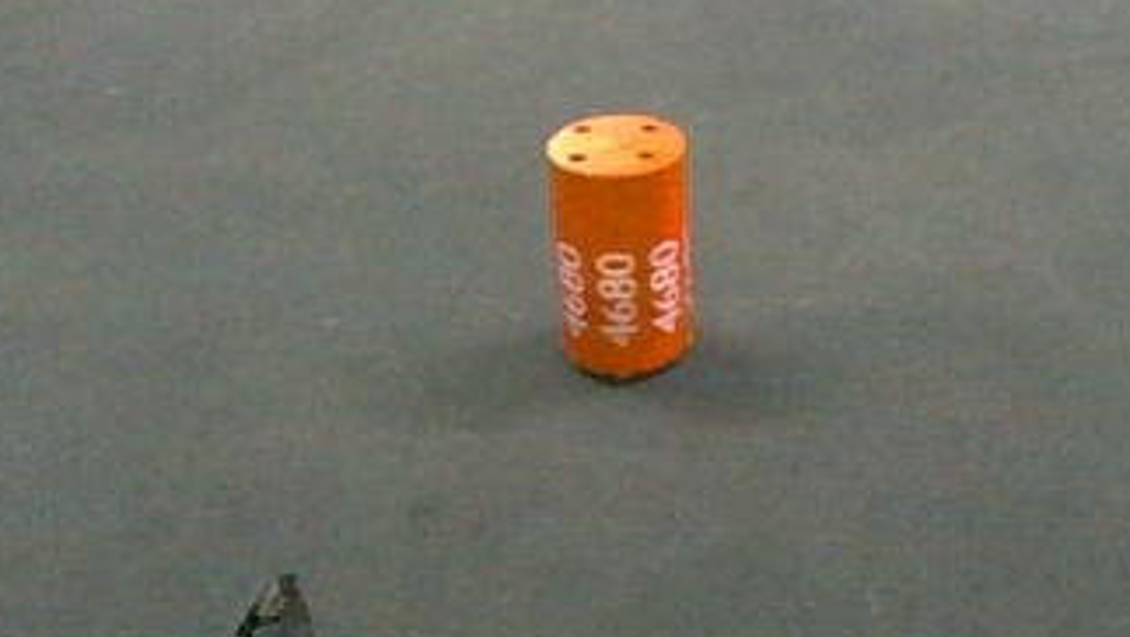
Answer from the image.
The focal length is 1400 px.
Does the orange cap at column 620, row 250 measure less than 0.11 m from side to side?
Yes
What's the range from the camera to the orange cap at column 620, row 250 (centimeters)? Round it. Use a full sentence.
The range from the camera to the orange cap at column 620, row 250 is 44 cm.
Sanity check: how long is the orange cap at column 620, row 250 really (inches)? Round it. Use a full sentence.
At full length, the orange cap at column 620, row 250 measures close to 3 in.
